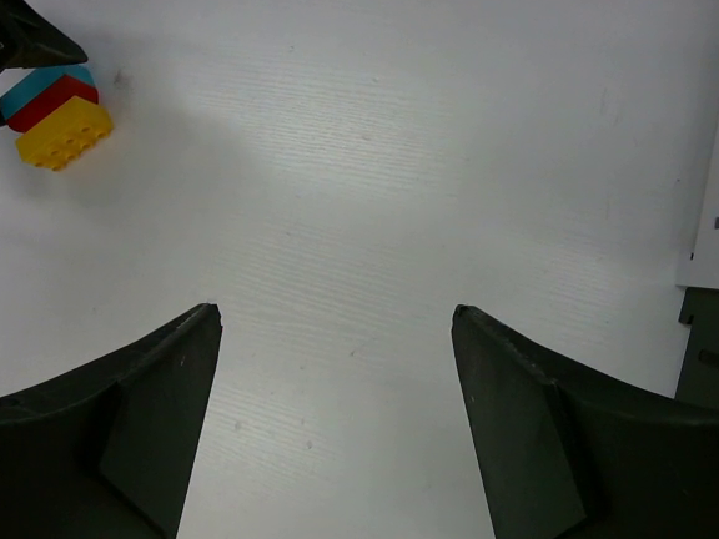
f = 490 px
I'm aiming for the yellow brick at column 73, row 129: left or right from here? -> Left!
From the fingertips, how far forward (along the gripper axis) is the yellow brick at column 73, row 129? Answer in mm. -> 212 millimetres or so.
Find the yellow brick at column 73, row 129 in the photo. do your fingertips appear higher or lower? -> In the photo, the fingertips appear lower than the yellow brick at column 73, row 129.
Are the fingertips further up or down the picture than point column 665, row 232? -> The fingertips are further down in the picture.
